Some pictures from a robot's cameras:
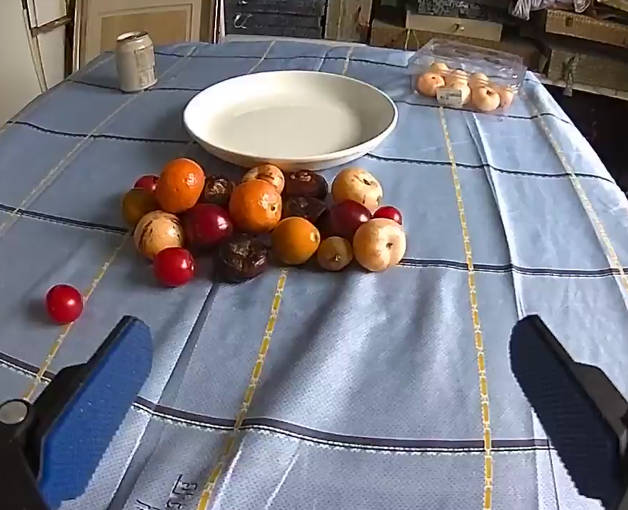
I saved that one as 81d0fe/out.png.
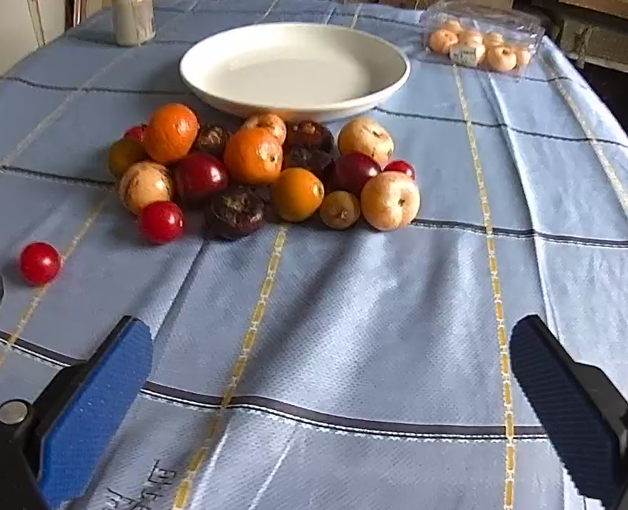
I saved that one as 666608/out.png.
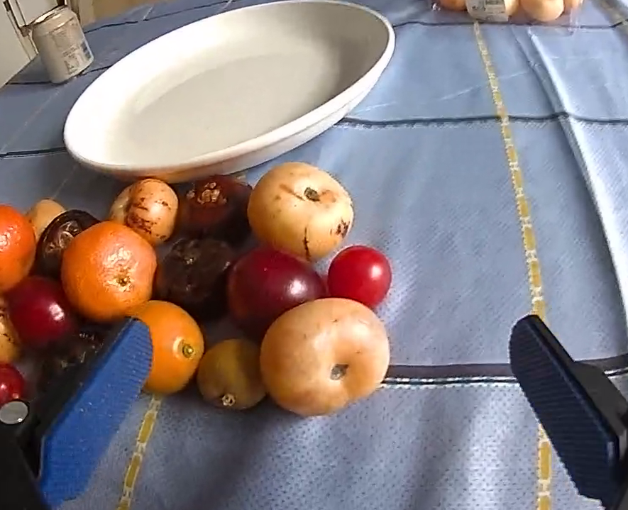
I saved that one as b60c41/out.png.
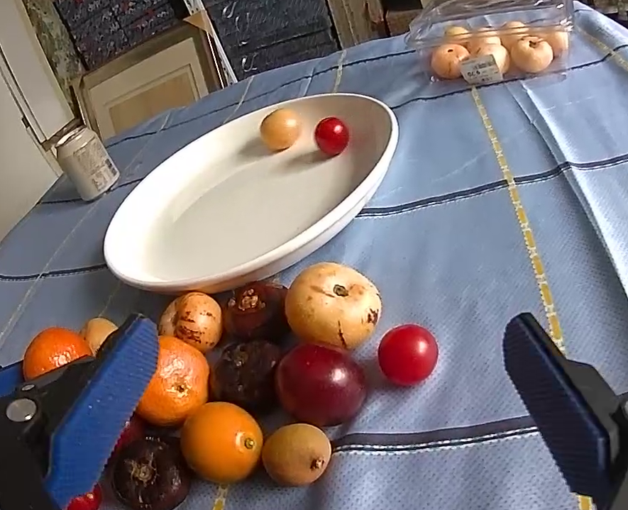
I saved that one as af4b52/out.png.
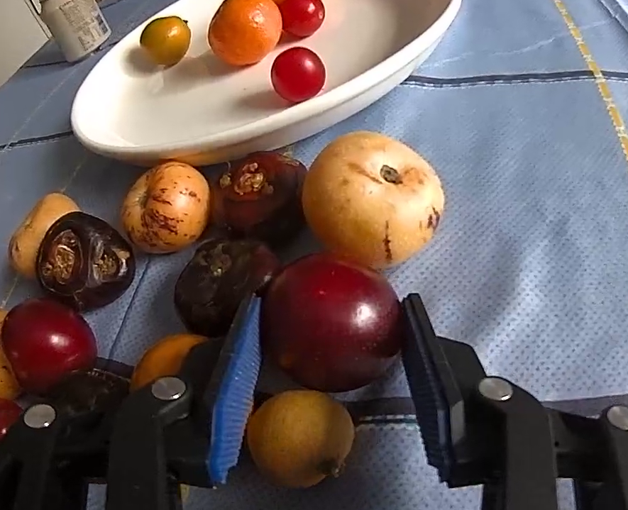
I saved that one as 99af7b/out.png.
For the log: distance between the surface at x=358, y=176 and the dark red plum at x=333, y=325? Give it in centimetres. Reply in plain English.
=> The segment joining the surface at x=358, y=176 and the dark red plum at x=333, y=325 has a length of 4.8 cm.
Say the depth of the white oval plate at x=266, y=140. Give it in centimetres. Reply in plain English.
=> The white oval plate at x=266, y=140 appears at a camera distance of 17.0 cm.
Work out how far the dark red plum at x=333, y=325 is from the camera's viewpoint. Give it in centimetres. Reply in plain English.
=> The camera sees the dark red plum at x=333, y=325 at a depth of 11.2 cm.
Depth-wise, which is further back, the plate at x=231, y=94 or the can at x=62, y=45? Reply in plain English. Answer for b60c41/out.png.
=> Comparing how far the plate at x=231, y=94 and the can at x=62, y=45 are from the camera, the farther is the can.
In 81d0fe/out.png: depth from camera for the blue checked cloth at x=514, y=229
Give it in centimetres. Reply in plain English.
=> From where the picture was taken, the blue checked cloth at x=514, y=229 is about 39.6 cm away.
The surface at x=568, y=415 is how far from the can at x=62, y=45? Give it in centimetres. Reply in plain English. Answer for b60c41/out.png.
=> The actual distance between the can at x=62, y=45 and the surface at x=568, y=415 is close to 57.1 cm.
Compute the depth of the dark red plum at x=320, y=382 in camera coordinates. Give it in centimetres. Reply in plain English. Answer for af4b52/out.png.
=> From the look of it, the dark red plum at x=320, y=382 is 18.0 cm from the camera.
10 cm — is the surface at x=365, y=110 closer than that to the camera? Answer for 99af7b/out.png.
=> no
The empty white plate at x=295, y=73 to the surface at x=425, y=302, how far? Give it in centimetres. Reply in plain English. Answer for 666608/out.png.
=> The empty white plate at x=295, y=73 and the surface at x=425, y=302 are 33.6 cm apart.
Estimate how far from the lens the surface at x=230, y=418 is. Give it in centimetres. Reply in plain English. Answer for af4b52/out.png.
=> The depth at the surface at x=230, y=418 is 17.8 cm.
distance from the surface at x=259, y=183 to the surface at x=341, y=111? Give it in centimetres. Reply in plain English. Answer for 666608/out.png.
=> In the real scene, the surface at x=259, y=183 and the surface at x=341, y=111 are separated by 11.6 cm, point to point.
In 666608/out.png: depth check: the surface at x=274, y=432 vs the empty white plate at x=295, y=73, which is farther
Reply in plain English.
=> Looking at the surface at x=274, y=432 and the empty white plate at x=295, y=73, the one further back is the empty white plate at x=295, y=73.
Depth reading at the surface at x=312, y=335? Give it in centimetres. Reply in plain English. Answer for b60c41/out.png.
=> The surface at x=312, y=335 has a depth from the camera of 14.0 cm.
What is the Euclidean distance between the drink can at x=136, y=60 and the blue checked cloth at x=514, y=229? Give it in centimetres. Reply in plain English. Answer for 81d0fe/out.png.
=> In the real scene, the drink can at x=136, y=60 and the blue checked cloth at x=514, y=229 are separated by 58.3 cm, point to point.
